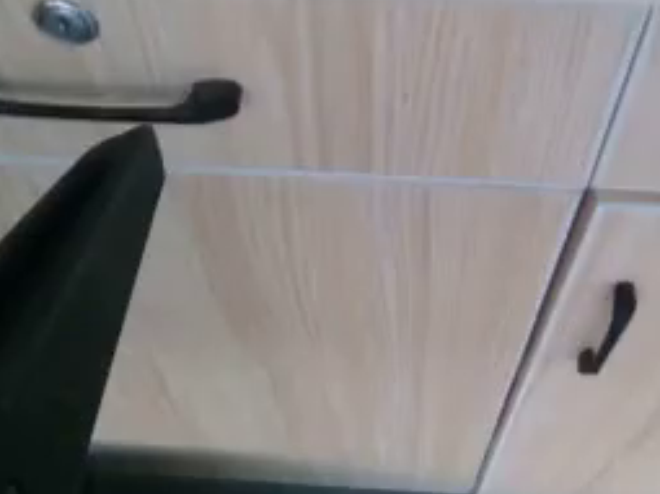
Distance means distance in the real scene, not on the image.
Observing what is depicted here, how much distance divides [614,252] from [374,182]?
13.3cm

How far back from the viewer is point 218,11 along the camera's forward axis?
28.5 cm

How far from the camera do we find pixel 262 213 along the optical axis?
1.365 ft

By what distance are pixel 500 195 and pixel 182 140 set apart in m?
0.142

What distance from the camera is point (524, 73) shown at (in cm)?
29.7

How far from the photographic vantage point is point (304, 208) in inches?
15.95

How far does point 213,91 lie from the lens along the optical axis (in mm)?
317

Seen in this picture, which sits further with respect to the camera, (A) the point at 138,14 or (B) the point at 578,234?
(B) the point at 578,234

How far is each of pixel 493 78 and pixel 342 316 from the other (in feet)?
0.857

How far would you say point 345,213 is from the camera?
40.6 cm

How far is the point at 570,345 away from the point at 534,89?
0.877 ft

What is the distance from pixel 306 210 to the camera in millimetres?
408

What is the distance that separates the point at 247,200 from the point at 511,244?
5.19 inches

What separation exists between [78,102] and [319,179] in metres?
0.104

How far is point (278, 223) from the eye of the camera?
423 mm

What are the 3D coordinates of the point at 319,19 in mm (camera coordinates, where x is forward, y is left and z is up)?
(281, 3, 77)

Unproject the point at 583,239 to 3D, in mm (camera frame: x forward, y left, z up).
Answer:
(399, -124, 4)

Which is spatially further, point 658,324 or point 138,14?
point 658,324

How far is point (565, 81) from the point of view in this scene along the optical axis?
0.976ft

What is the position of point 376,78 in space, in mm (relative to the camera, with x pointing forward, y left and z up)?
(307, -18, 62)
